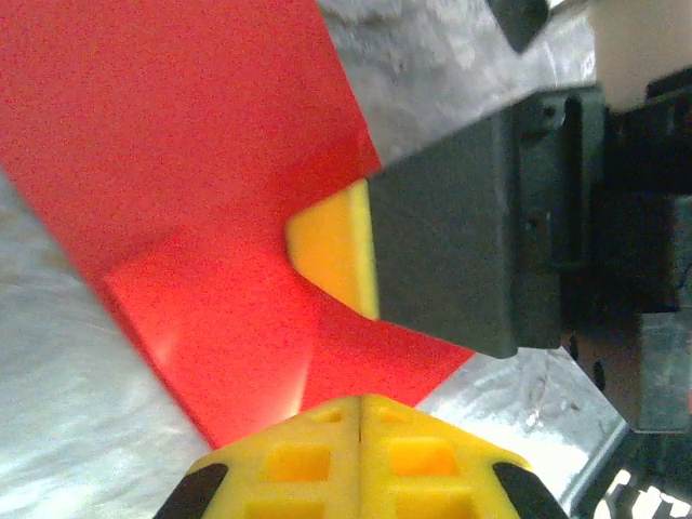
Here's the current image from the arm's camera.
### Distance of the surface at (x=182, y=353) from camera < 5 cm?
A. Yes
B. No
B. No

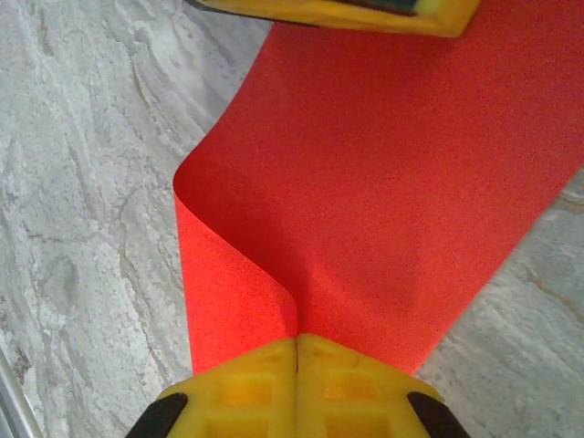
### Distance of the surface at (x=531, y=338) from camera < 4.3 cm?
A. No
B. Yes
A. No

